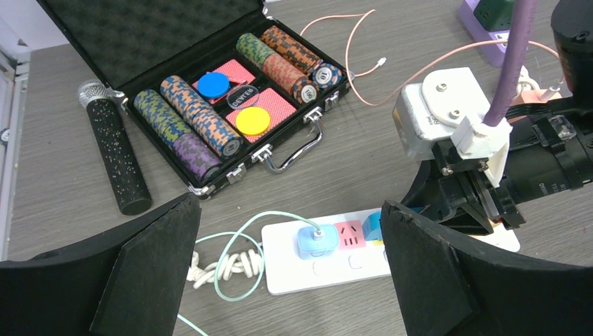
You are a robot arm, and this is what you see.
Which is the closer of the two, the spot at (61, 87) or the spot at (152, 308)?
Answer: spot at (152, 308)
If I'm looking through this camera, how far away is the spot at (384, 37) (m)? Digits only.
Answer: 0.563
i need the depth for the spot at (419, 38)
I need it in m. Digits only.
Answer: 0.562
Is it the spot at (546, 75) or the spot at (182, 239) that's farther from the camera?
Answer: spot at (546, 75)
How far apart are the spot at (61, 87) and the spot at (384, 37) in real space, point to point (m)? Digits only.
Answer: 0.577
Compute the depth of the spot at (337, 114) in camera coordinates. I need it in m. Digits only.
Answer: 0.479
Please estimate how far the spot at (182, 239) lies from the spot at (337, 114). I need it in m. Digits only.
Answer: 0.388
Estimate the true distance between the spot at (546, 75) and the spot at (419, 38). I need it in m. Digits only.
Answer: 0.223
